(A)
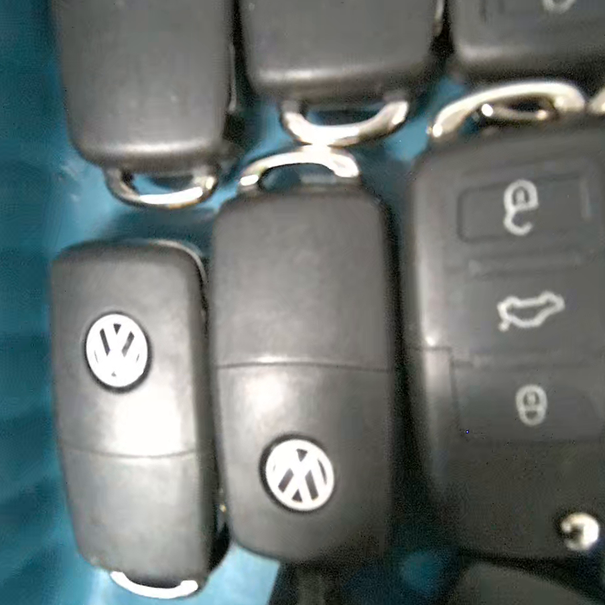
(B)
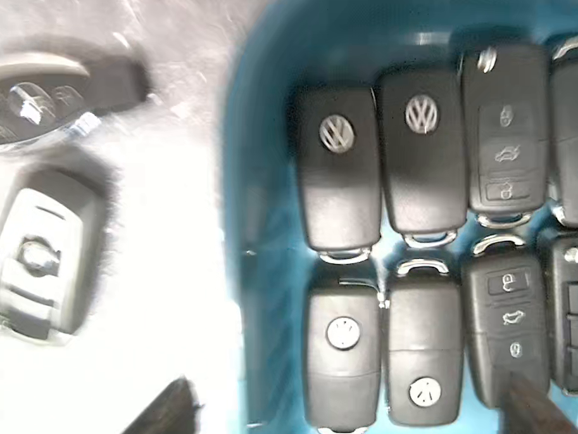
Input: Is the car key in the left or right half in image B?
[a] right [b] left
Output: a
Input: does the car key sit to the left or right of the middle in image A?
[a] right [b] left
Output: b
